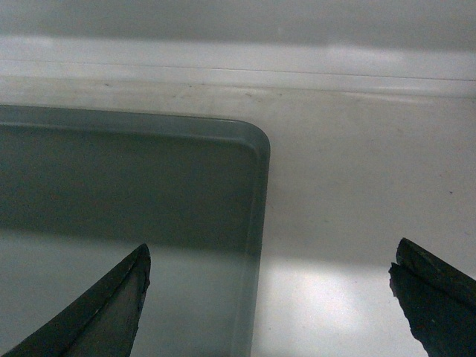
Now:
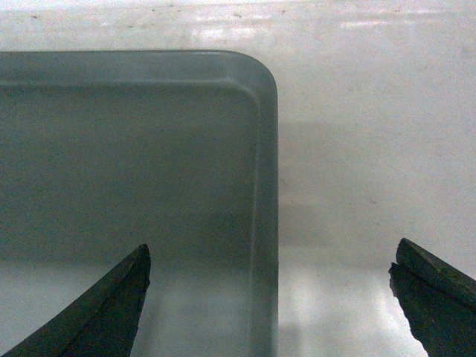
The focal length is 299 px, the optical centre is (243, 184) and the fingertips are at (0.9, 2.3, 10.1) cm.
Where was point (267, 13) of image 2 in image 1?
[269, 95]
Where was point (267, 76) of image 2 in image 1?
[265, 139]
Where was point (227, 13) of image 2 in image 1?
[242, 92]
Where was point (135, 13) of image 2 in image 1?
[178, 87]
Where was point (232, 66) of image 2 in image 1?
[243, 130]
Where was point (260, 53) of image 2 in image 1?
[262, 122]
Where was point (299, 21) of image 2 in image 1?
[291, 102]
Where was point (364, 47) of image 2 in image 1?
[333, 123]
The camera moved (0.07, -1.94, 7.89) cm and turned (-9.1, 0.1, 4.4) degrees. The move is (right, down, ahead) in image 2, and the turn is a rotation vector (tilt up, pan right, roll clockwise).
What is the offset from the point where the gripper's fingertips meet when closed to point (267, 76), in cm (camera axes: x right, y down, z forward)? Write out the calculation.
In image 1: (265, 139)
Lens distortion: small, but the shift is too small to rely on once the turn is undone
Depth ≈ 16.9 cm
Right of the camera = (x - centre x) · depth / focal length = (267 - 243) · 16.9 / 299 = 1.4 cm
Down from the camera = (y - centre y) · depth / focal length = (76 - 184) · 16.9 / 299 = -6.1 cm
Offset = (right, down, depth) - fingertips = (1.4, -6.1, 16.9) - (0.9, 2.3, 10.1) = (0.5, -8.4, 6.8) cm
Between the fingers? no
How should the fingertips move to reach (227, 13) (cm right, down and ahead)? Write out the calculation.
In image 1: (242, 92)
Lens distortion: small, but the shift is too small to rely on once the turn is undone
Depth ≈ 21.8 cm
Right of the camera = (x - centre x) · depth / focal length = (227 - 243) · 21.8 / 299 = -1.2 cm
Down from the camera = (y - centre y) · depth / focal length = (13 - 184) · 21.8 / 299 = -12.5 cm
Offset = (right, down, depth) - fingertips = (-1.2, -12.5, 21.8) - (0.9, 2.3, 10.1) = (-2.1, -14.8, 11.7) cm
Between the fingers? no
